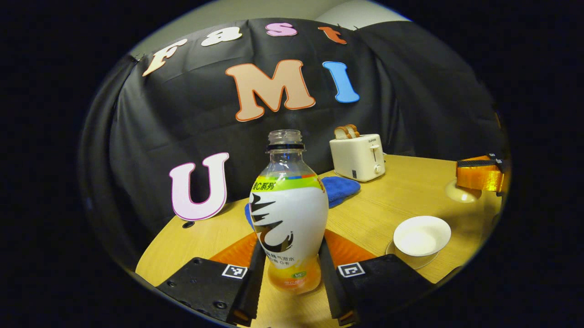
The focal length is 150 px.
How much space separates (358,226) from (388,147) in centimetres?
83.9

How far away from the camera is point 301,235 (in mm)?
84

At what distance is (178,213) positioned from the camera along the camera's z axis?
397 mm

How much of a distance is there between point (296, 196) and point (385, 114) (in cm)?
104.8

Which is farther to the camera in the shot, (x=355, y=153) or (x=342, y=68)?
(x=342, y=68)

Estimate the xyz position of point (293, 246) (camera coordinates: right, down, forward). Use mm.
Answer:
(1, 60, 84)

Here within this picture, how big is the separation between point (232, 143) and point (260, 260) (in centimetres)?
54.5

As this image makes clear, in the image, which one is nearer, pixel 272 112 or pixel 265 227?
pixel 265 227

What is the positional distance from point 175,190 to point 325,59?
41.87 inches

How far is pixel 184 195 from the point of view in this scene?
43.9 centimetres

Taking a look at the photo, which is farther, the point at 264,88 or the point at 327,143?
the point at 327,143

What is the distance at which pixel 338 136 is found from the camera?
54.7 centimetres

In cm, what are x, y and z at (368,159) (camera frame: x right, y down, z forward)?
(24.9, -2.8, 42.3)

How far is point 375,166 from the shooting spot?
42.4 centimetres

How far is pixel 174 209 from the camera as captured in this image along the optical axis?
1.317 feet

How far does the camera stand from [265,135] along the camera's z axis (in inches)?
23.27

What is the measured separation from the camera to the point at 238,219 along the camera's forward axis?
0.39m

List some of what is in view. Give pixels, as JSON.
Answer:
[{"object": "open teacup", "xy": [422, 235]}, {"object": "uncapped water bottle", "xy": [288, 219]}]
